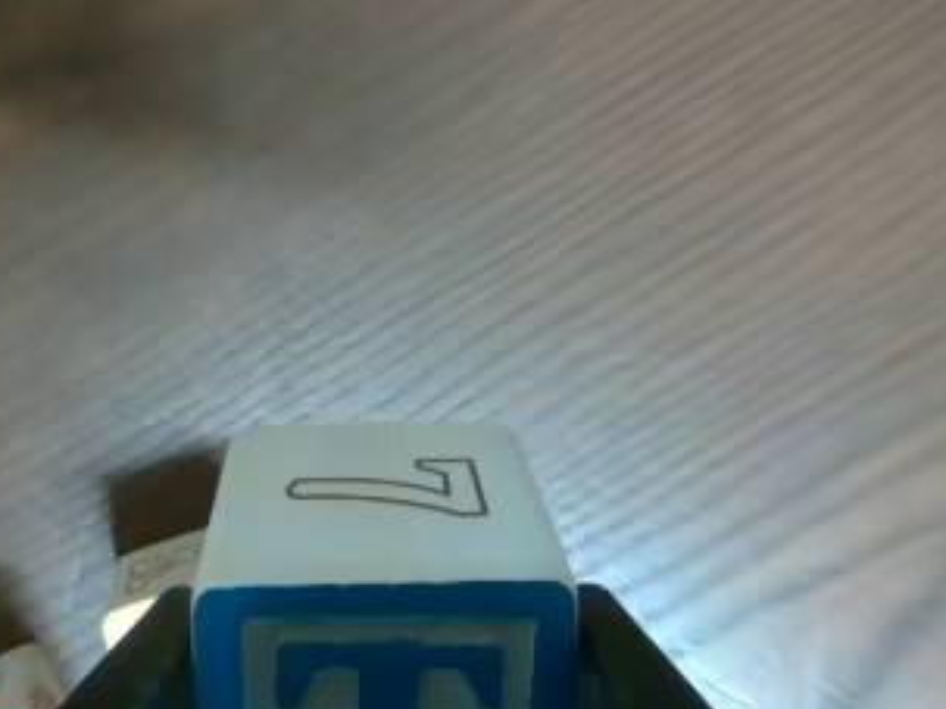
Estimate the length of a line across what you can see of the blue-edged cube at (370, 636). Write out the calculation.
Actual size ≈ 2.9 cm
Edge pixels: (194, 638), (572, 634)
Size in pixels = √((572 - 194)² + (638 - 634)²) = 378 px
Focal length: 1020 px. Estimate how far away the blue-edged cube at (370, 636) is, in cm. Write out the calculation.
Depth = focal length × actual size / size in pixels = 1020 × 2.9 / 378 = 7.8 cm
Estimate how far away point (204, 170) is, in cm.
20.3
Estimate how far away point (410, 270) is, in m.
0.21
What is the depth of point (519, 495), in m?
0.09
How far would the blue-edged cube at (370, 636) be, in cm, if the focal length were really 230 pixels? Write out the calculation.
Depth = focal length × actual size / size in pixels = 230 × 2.9 / 378 = 1.8 cm
